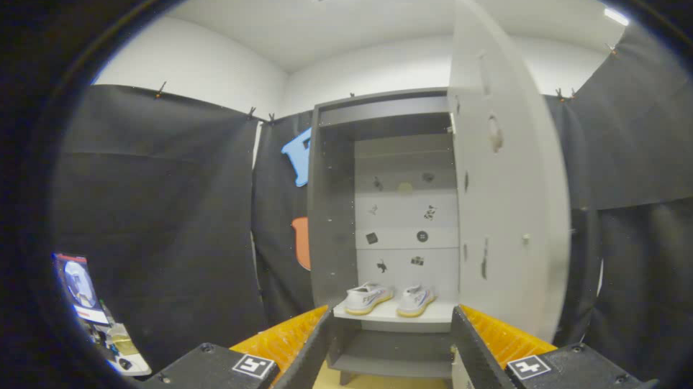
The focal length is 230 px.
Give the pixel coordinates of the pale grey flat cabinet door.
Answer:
(509, 193)

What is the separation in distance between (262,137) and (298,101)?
31.21 inches

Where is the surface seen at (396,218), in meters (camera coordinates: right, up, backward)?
(0.161, -0.090, -0.730)

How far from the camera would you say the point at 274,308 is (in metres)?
1.119

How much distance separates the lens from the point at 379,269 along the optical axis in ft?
2.358

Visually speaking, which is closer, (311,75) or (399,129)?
(399,129)

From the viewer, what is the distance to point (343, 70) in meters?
1.785

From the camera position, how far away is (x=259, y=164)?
1318 mm

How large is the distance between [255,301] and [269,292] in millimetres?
112

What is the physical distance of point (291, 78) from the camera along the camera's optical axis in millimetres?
2070

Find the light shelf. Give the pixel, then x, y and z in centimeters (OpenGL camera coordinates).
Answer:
(391, 315), at (10.0, -34.5, -49.7)

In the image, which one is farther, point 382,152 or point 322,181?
point 382,152

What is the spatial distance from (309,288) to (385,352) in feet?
1.934

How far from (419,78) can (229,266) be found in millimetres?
1840

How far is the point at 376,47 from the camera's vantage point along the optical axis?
1700mm

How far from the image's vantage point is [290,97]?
1987 mm

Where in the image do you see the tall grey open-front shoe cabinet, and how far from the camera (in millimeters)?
[334,208], 653 millimeters

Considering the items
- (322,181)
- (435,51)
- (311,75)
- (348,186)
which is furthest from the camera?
(311,75)

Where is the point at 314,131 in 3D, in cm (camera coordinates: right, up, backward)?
(-9.3, 19.6, -60.5)

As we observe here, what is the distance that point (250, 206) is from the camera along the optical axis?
4.117 feet
